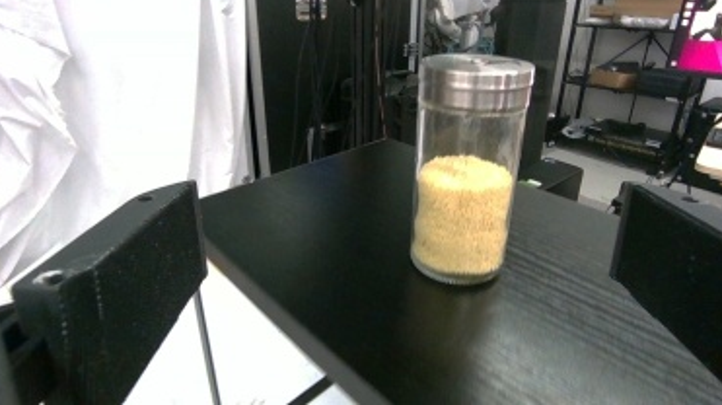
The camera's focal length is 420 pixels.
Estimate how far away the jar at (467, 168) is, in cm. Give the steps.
Physical size ~ 4.3 cm
Edges: (418, 165), (517, 172)
Size in the image = sqrt((517 - 418)**2 + (172 - 165)**2) = 99 px
Depth = focal length * physical size / size in the image = 420 * 4.3 / 99 = 18.2 cm
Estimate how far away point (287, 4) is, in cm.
184.2
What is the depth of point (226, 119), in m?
1.718
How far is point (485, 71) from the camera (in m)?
0.164
